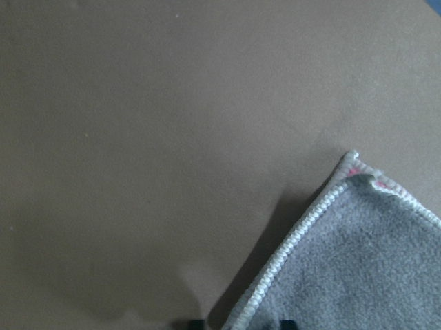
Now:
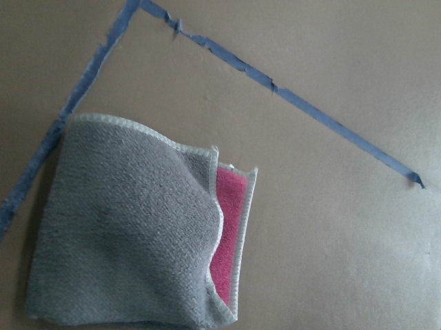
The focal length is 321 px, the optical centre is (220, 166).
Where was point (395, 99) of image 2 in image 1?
out of view
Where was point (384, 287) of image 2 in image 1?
out of view
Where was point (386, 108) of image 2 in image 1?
out of view
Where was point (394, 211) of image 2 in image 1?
out of view
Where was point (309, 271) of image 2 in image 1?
out of view
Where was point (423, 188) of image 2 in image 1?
out of view
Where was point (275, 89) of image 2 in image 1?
out of view
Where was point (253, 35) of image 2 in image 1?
out of view
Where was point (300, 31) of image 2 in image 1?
out of view
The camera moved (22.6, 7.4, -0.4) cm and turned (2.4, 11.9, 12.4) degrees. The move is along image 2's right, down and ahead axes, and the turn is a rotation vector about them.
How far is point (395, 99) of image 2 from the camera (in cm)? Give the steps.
Same point in image 1: out of view, so can't triangulate
Estimated depth ~ 33.1 cm
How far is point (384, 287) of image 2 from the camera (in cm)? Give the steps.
Same point in image 1: out of view, so can't triangulate
Estimated depth ~ 29.7 cm
